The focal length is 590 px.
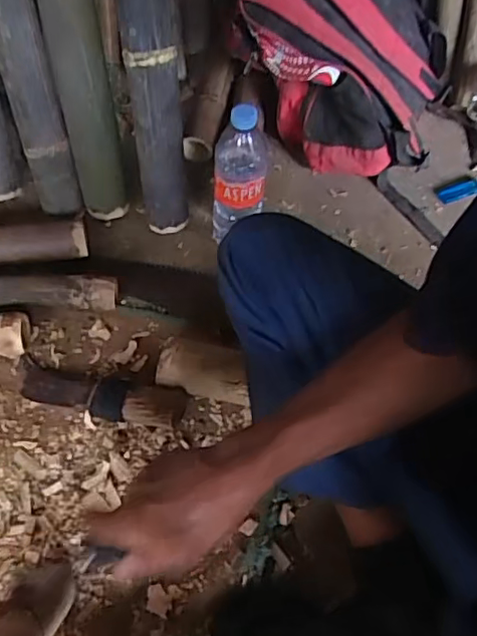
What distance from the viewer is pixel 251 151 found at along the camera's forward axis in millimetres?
776

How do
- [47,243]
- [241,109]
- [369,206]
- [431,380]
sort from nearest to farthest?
[431,380]
[241,109]
[47,243]
[369,206]

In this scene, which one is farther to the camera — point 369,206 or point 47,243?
point 369,206

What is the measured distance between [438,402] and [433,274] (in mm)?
93

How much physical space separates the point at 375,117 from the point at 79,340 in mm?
521

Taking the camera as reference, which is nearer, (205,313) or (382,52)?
(205,313)

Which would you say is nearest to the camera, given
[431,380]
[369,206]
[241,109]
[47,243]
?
[431,380]

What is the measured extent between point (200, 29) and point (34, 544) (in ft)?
2.897

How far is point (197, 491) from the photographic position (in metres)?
0.444

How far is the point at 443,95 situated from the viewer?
1.000 meters

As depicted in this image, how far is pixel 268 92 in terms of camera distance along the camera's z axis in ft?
3.002

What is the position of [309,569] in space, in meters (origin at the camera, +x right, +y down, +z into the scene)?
(0.076, 0.269, 0.630)

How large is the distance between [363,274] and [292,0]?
20.31 inches

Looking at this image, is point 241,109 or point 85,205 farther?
point 85,205

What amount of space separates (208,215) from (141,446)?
37.7 cm

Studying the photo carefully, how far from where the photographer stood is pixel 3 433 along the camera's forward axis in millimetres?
713

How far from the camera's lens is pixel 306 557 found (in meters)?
0.642

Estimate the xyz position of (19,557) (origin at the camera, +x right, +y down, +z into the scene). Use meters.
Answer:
(-0.239, 0.261, 0.634)

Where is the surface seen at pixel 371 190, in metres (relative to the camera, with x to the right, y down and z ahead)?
(0.210, -0.203, 0.939)

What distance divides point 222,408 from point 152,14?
1.602 ft

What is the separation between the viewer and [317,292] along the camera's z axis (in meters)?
0.545

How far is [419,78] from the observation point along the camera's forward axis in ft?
3.187

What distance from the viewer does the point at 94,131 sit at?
814mm
